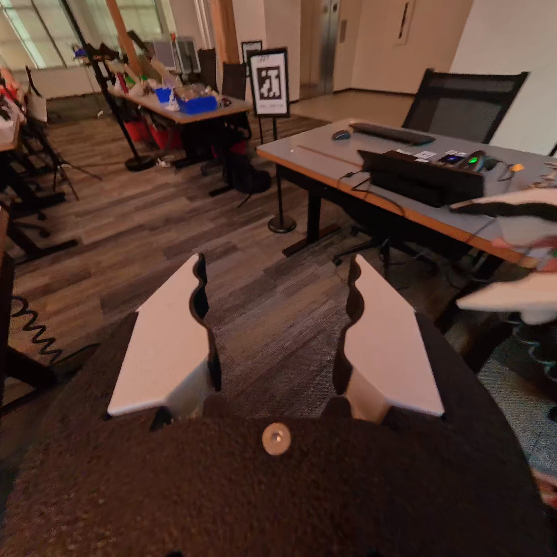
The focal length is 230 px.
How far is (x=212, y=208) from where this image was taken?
2.360m

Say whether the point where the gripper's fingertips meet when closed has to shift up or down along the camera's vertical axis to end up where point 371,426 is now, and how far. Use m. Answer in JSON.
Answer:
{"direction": "down", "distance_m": 0.048}

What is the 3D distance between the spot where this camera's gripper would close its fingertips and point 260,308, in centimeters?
132.7

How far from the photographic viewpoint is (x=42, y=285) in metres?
1.693

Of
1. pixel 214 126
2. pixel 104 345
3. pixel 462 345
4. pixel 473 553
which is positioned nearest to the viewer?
pixel 473 553

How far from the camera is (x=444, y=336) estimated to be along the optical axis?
1.262 metres

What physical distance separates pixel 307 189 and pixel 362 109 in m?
5.122

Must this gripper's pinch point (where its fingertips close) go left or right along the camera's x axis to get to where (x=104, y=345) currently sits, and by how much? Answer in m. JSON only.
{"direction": "left", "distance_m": 0.056}

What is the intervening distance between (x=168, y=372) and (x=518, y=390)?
1.557m

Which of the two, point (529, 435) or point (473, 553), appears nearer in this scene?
point (473, 553)

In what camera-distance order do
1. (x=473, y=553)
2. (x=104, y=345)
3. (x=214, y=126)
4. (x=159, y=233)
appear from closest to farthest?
1. (x=473, y=553)
2. (x=104, y=345)
3. (x=159, y=233)
4. (x=214, y=126)

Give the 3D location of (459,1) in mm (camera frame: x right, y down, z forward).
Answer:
(3268, -5005, 4215)

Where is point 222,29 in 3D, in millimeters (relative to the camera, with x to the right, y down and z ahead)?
(-623, -2760, 2593)

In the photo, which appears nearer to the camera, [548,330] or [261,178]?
[548,330]

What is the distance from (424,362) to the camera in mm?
71

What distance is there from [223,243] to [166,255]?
0.452 meters

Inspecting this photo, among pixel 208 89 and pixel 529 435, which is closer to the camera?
pixel 529 435

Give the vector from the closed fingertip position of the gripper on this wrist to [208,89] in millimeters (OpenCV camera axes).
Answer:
(-634, -1688, 1952)

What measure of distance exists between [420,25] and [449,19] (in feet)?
1.824

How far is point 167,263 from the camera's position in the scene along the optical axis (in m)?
1.796

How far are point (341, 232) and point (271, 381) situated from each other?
52.20 inches

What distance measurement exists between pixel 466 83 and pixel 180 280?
167.2 centimetres

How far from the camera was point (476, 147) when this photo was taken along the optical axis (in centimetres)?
106.5

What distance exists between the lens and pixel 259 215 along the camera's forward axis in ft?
7.297

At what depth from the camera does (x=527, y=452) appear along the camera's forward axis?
900 millimetres

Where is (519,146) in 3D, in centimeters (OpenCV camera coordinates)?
(267.9, -146.9, 259.8)

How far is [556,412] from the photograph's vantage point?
940mm
